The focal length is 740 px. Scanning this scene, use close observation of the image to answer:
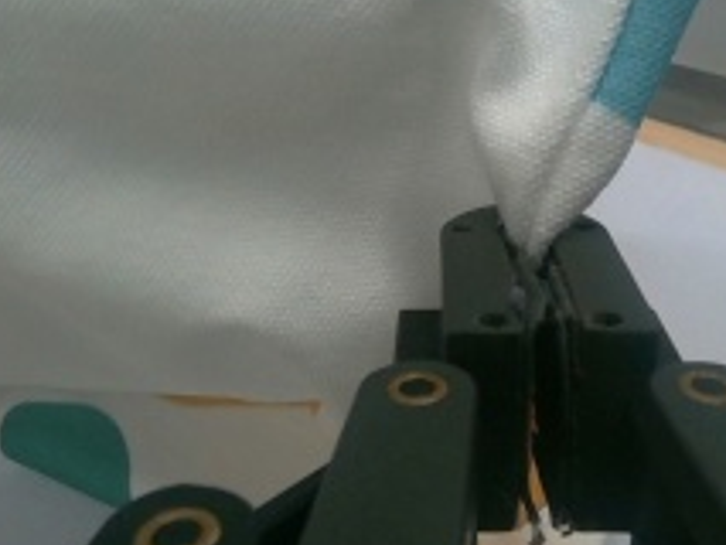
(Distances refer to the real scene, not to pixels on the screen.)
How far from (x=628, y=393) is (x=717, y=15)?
5.781ft

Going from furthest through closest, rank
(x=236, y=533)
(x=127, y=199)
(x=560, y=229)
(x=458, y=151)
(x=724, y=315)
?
(x=724, y=315) → (x=127, y=199) → (x=458, y=151) → (x=560, y=229) → (x=236, y=533)

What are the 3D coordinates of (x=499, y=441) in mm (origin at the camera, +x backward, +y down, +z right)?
(-82, 19, 15)

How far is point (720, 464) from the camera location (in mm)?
60

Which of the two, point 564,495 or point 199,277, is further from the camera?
point 199,277

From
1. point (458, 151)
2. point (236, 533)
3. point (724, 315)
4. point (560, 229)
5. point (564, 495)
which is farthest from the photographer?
point (724, 315)

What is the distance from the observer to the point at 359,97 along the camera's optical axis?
0.132 m

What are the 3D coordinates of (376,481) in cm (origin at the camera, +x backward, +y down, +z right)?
(-6.2, 1.7, 0.1)

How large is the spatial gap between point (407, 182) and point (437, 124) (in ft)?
0.049

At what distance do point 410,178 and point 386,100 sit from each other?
0.016 metres

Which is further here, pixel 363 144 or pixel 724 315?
pixel 724 315

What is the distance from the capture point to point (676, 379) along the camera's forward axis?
0.228 ft

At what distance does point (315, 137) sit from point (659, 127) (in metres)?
0.387

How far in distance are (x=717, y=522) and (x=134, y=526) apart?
4.6 cm

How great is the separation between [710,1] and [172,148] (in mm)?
1716

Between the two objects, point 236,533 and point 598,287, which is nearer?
point 236,533

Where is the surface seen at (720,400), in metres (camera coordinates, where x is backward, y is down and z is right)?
(-0.067, 0.012, 0.034)

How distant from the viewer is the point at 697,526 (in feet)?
0.196

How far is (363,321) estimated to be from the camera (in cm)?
15.5

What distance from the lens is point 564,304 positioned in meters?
0.085

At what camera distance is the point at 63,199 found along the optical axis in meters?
0.161

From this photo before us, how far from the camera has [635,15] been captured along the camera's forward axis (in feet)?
0.331

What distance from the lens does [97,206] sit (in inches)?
6.35
